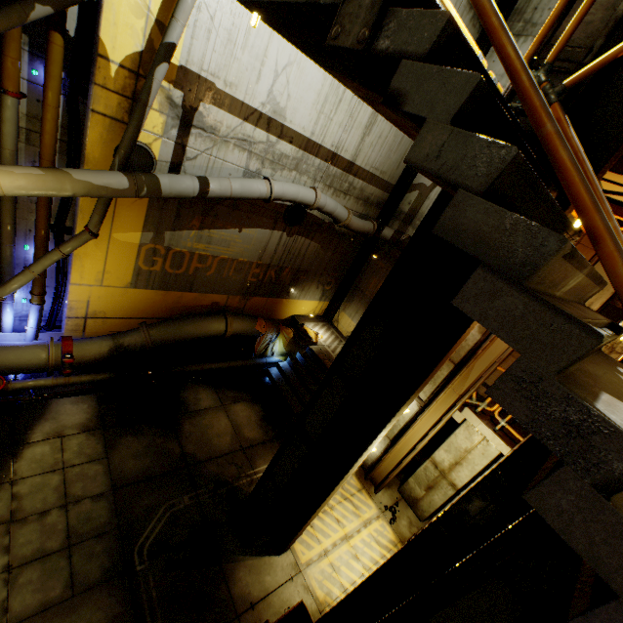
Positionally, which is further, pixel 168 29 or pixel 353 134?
pixel 353 134

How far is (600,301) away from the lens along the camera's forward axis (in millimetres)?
7761

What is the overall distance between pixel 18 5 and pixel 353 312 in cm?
1168

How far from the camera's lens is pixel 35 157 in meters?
6.36

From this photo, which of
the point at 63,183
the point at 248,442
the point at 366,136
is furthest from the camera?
the point at 366,136

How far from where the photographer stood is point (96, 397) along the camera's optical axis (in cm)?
776

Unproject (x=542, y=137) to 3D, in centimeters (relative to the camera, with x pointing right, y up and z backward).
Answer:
(106, 80, -144)

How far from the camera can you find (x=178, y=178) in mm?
6615

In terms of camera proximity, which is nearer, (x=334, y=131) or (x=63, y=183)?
(x=63, y=183)

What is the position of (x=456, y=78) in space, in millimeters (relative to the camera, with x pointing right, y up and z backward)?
(738, 1187, -1592)

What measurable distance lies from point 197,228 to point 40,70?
4061 mm

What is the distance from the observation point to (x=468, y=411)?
807cm

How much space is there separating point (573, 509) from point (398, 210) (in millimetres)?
11914

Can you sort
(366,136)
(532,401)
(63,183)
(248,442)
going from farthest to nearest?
(366,136) → (248,442) → (63,183) → (532,401)

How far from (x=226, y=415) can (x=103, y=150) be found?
709 cm

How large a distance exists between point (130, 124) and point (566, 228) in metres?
7.38

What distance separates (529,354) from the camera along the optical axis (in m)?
1.34

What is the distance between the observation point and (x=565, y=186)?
4.51 feet

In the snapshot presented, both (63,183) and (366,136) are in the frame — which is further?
(366,136)

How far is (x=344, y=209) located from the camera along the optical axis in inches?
380

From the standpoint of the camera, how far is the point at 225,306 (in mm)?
10952

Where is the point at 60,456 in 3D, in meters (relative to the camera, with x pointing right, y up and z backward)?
(-5.15, -2.97, -6.40)

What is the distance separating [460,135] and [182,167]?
7.56 meters
